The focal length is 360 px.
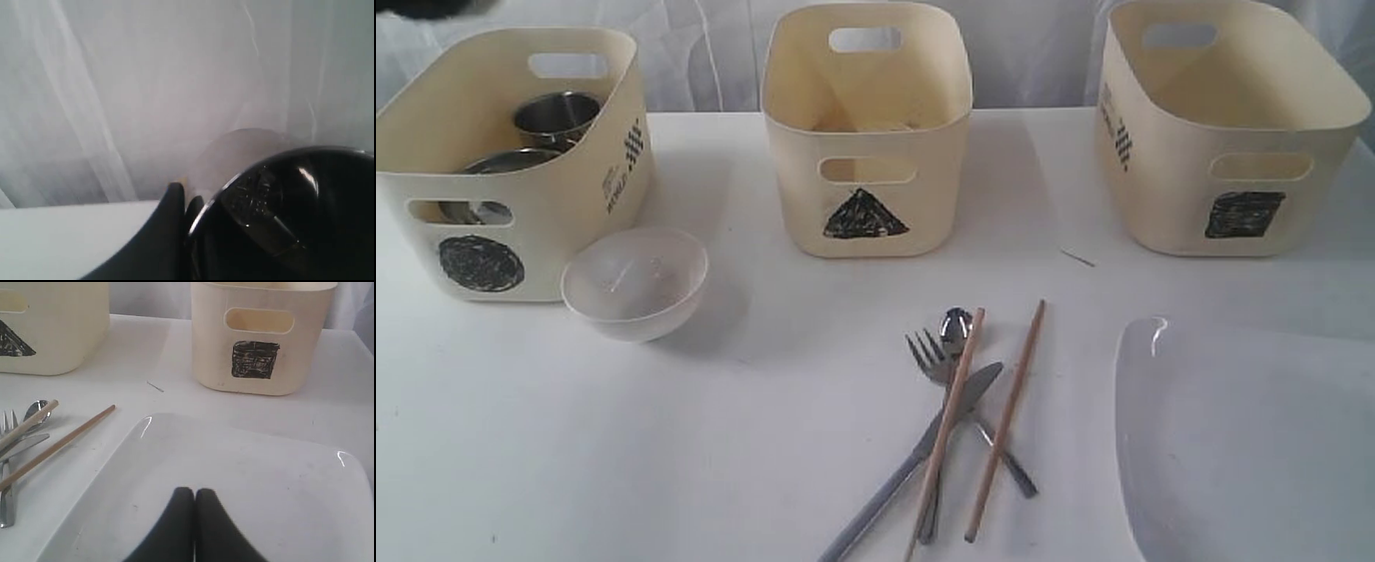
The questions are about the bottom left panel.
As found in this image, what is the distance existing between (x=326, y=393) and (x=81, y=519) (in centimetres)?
33.2

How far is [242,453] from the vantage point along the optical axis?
359 millimetres

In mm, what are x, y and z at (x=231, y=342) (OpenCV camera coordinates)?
(50, -89, 400)

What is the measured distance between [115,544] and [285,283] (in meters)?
0.442

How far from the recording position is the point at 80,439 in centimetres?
38.0

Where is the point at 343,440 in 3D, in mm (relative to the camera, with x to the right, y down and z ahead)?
(167, 20, 381)

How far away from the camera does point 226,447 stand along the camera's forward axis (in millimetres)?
365

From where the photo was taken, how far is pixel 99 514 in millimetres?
300

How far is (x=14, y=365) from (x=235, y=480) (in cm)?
32.9

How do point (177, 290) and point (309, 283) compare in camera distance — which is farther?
point (177, 290)

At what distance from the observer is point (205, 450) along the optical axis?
36.3 cm

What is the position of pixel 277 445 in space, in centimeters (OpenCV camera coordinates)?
(9.3, 2.4, 36.4)

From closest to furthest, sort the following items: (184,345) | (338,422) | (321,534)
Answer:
(321,534), (338,422), (184,345)

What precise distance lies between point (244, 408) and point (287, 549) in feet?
0.632

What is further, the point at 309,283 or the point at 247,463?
the point at 309,283

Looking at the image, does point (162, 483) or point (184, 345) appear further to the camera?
point (184, 345)

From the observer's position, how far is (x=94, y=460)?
355 mm

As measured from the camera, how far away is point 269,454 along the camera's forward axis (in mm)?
357

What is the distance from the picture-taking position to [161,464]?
0.348 metres

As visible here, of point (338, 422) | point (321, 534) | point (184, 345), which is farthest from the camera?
point (184, 345)

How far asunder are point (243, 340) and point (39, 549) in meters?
0.281

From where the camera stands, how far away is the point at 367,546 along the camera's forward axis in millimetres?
274

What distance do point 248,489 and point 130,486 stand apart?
0.105m
